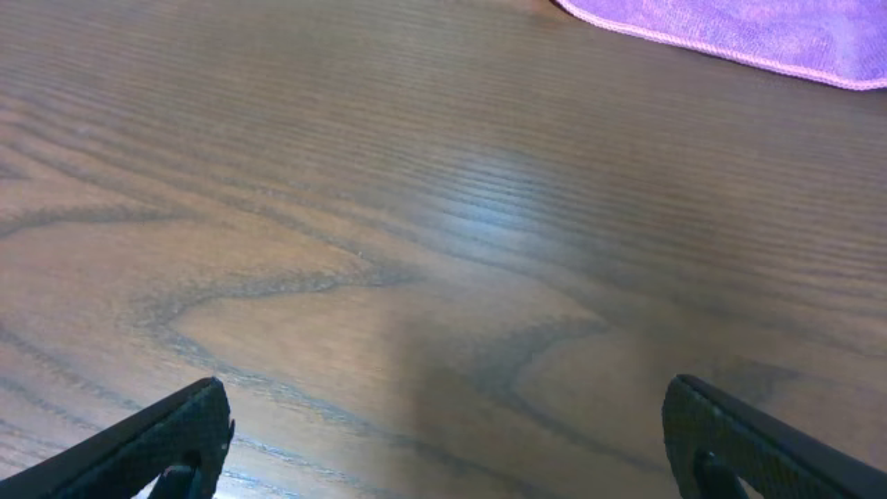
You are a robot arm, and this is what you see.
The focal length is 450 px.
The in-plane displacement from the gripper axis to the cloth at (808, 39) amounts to 0.207m right and 0.074m up.
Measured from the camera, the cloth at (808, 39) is 0.252m away.
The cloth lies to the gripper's right.
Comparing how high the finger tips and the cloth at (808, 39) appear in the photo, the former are lower.
